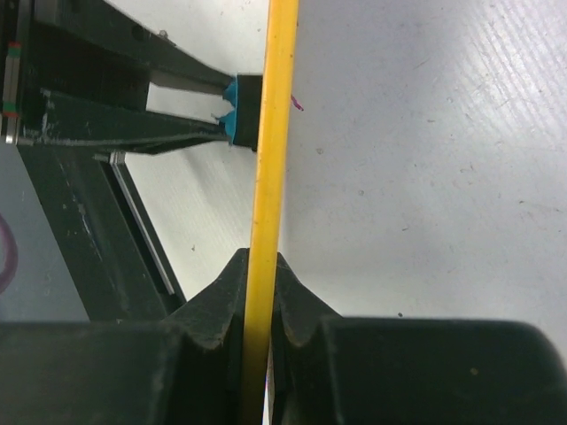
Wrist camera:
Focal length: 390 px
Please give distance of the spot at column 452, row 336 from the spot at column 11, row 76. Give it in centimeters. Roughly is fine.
About 18 cm.
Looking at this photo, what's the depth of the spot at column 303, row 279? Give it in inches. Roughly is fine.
Approximately 12 in.
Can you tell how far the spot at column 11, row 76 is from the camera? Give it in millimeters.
Its depth is about 151 mm.
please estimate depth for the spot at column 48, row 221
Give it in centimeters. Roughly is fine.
47 cm.
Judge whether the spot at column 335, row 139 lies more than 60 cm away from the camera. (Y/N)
N.
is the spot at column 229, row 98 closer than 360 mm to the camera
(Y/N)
Y.
